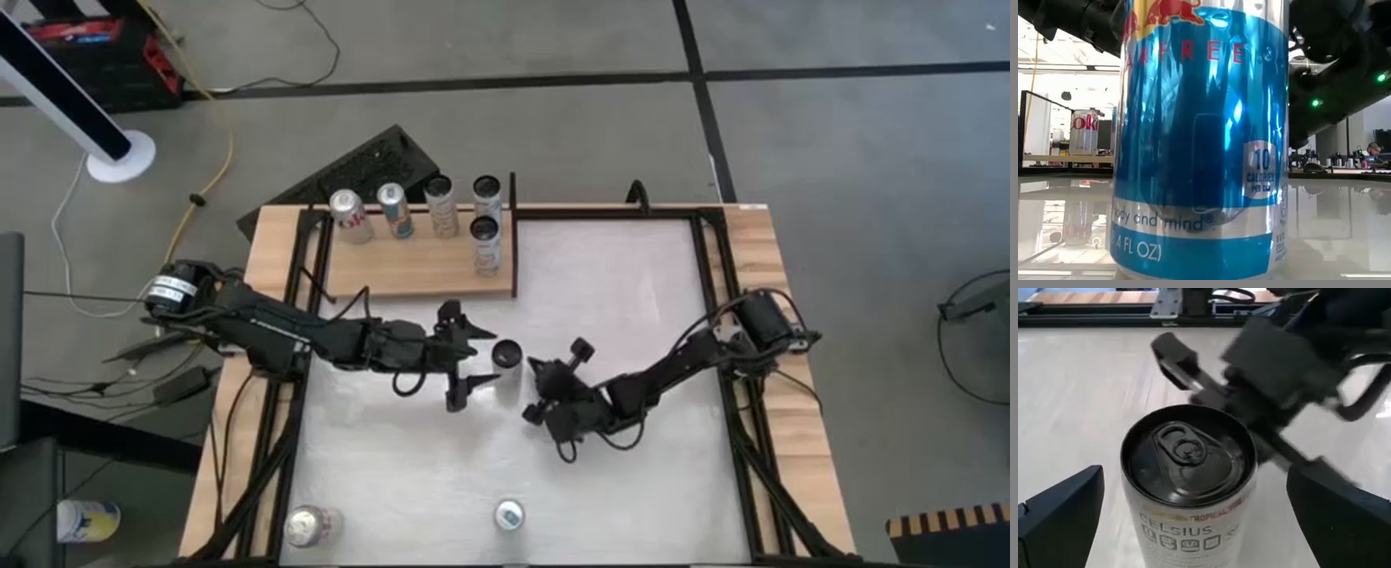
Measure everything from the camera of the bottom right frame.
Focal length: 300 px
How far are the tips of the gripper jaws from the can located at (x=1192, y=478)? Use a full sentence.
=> The can located at (x=1192, y=478) sits 0.6 cm from the gripper's fingertips.
